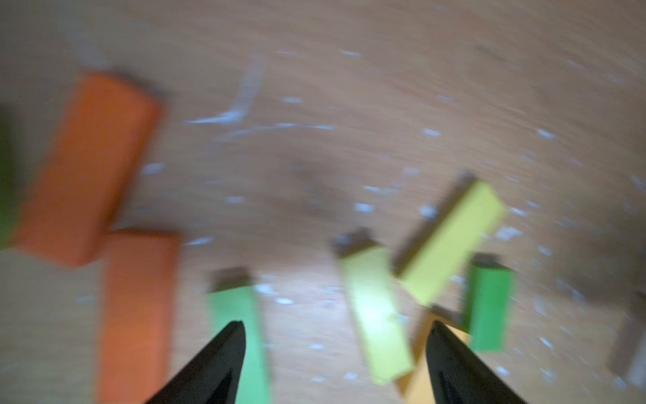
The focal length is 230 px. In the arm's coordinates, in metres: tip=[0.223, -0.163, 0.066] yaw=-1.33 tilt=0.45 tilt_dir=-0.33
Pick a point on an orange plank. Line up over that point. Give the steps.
Orange plank: pixel (142, 254)
Where the gripper would land: (308, 275)
Gap right in the picture ≈ -0.090 m
Gap up in the picture ≈ 0.024 m
Picture right, in the arm's axes = (cos(yaw), sin(yaw)) = (cos(-1.33), sin(-1.33)) = (0.238, -0.971)
Picture up, in the arm's axes = (-sin(yaw), cos(yaw)) = (0.971, 0.238)
Move = gap right · picture right + gap up · picture up = -0.090 · (0.238, -0.971) + 0.024 · (0.971, 0.238) = (0.002, 0.093) m
Target = tip + move = (0.223, -0.163) + (0.002, 0.093) = (0.225, -0.070) m
Distance to move = √(0.002² + 0.093²) = 0.093 m
Lined up already (within 0.02 m)? 0.093 ≥ 0.02, so no
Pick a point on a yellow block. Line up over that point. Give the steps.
Yellow block: pixel (442, 253)
Where the gripper would land: (308, 275)
Gap right in the picture ≈ 0.090 m
Gap up in the picture ≈ 0.012 m
Picture right, in the arm's axes = (cos(yaw), sin(yaw)) = (cos(-1.33), sin(-1.33)) = (0.238, -0.971)
Picture up, in the arm's axes = (-sin(yaw), cos(yaw)) = (0.971, 0.238)
Move = gap right · picture right + gap up · picture up = 0.090 · (0.238, -0.971) + 0.012 · (0.971, 0.238) = (0.033, -0.085) m
Target = tip + move = (0.223, -0.163) + (0.033, -0.085) = (0.256, -0.248) m
Distance to move = √(0.033² + (-0.085)²) = 0.091 m
Lined up already (within 0.02 m)? 0.091 ≥ 0.02, so no
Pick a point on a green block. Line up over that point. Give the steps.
Green block: pixel (490, 278)
Where the gripper would land: (308, 275)
Gap right in the picture ≈ 0.130 m
Gap up in the picture ≈ -0.008 m
Picture right, in the arm's axes = (cos(yaw), sin(yaw)) = (cos(-1.33), sin(-1.33)) = (0.238, -0.971)
Picture up, in the arm's axes = (-sin(yaw), cos(yaw)) = (0.971, 0.238)
Move = gap right · picture right + gap up · picture up = 0.130 · (0.238, -0.971) + (-0.008) · (0.971, 0.238) = (0.023, -0.128) m
Target = tip + move = (0.223, -0.163) + (0.023, -0.128) = (0.246, -0.291) m
Distance to move = √(0.023² + (-0.128)²) = 0.130 m
Lined up already (within 0.02 m)? 0.130 ≥ 0.02, so no
